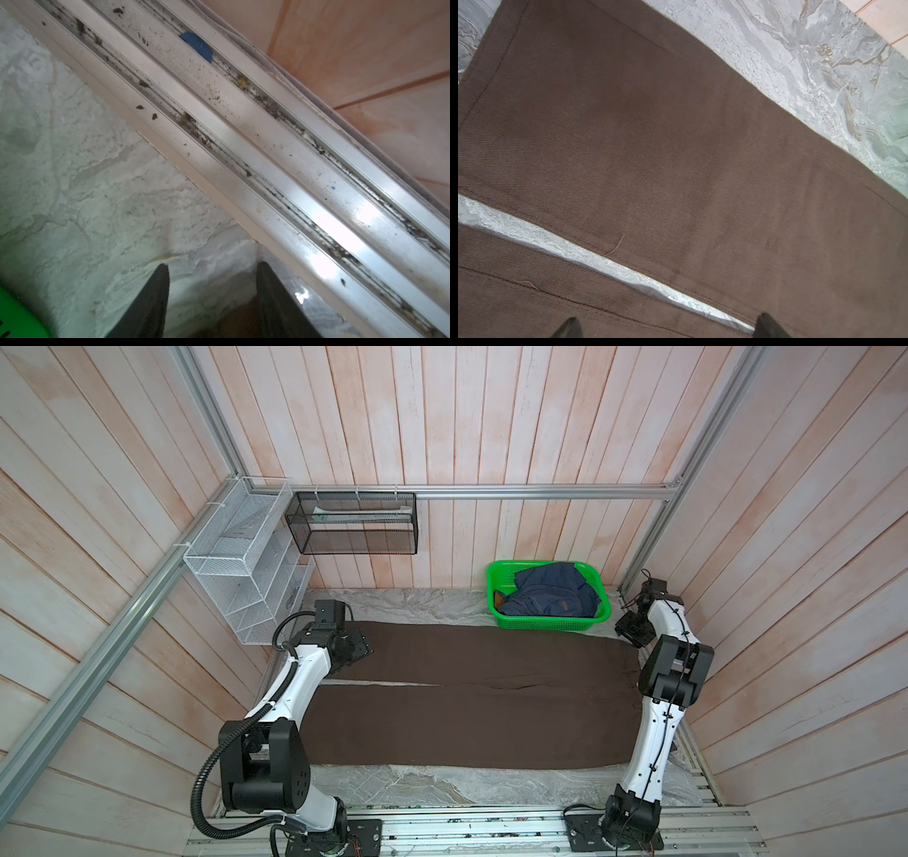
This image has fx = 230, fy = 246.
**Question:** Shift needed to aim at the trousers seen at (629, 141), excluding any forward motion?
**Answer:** 34 mm to the left and 30 mm up should do it.

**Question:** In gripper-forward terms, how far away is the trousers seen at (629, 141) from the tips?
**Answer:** Around 160 mm to go.

